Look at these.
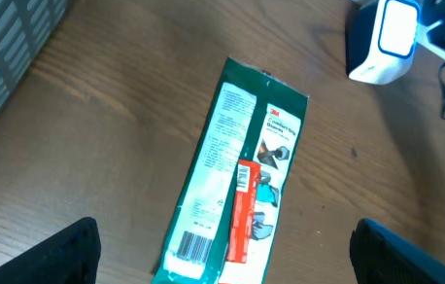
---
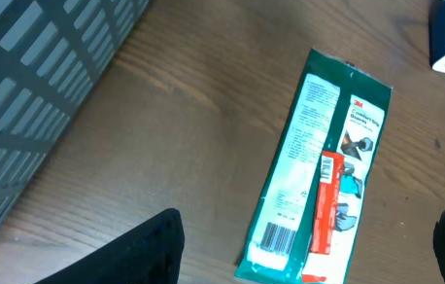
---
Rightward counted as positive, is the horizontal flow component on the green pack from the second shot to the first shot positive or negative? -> Negative.
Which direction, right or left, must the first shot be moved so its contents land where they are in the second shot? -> Right.
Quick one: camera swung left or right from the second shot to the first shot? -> Right.
